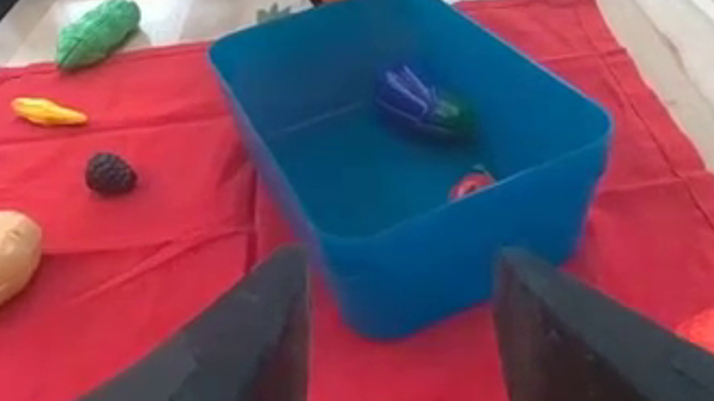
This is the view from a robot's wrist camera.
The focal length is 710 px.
The blue container @ (x=405, y=158) — depth in centimeters? Roughly is fine. Spell it out.

thirty-nine centimetres

The point at (x=273, y=351) — depth in centimeters? Roughly is fine. Spell it out.

eight centimetres

The point at (x=412, y=319) — depth in centimeters? Roughly is fine. Spell it out.

twenty-nine centimetres

The point at (x=66, y=90) — depth in centimeters? Roughly is fine. Spell it out.

fifty centimetres

The point at (x=628, y=369) — depth in centimeters? Roughly is fine. Spell it out.

seven centimetres

The point at (x=286, y=236) — depth in centimeters? Roughly is fine. Spell it out.

thirty-five centimetres

How far does the point at (x=231, y=64) lie from the point of view of this shot in centimeters? Roughly is fine. Spell it out.

thirty-eight centimetres

